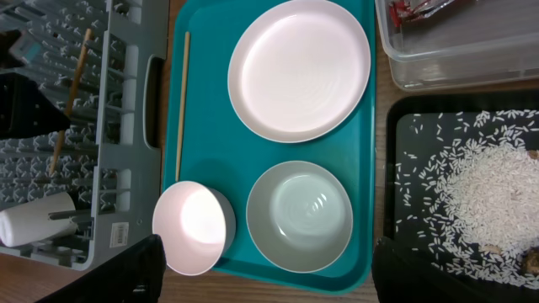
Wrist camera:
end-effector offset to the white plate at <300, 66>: Right 0.042 m, up 0.022 m, forward 0.301 m.
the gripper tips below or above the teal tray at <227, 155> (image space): Below.
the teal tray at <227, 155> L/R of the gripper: Left.
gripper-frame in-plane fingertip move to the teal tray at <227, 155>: Left 0.058 m, down 0.100 m.
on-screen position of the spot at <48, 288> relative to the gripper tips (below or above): Below.
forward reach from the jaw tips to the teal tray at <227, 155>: 0.285 m.
